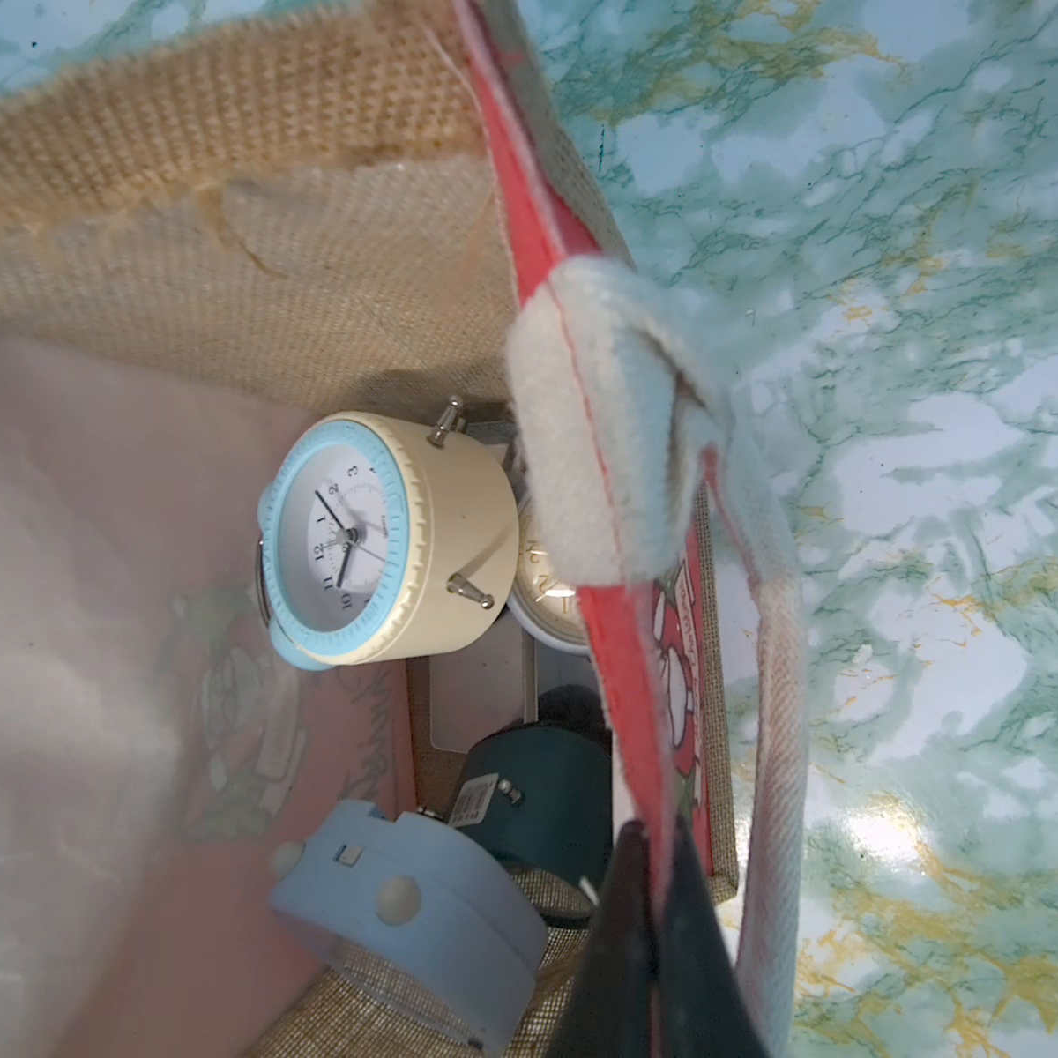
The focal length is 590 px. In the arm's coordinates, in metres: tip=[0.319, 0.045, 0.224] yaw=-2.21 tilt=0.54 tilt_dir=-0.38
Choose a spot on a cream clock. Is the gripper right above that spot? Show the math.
Cream clock: at (346, 540)
Where the gripper would land: (682, 650)
Gap right in the image ≈ -0.106 m
Gap up in the image ≈ 0.049 m
Image right, in the arm's axes = (cos(yaw), sin(yaw)) = (cos(-2.21), sin(-2.21)) = (-0.597, -0.803)
Image up, in the arm's axes = (-sin(yaw), cos(yaw)) = (0.803, -0.597)
Move = gap right × image right + gap up × image up = -0.106 × (-0.597, -0.803) + 0.049 × (0.803, -0.597) = (0.103, 0.056) m
Goal = tip + move = (0.319, 0.045) + (0.103, 0.056) = (0.422, 0.101) m
Distance to move = √(0.103² + 0.056²) = 0.117 m
Lined up (within 0.02 m)? 0.117 ≥ 0.02, so no
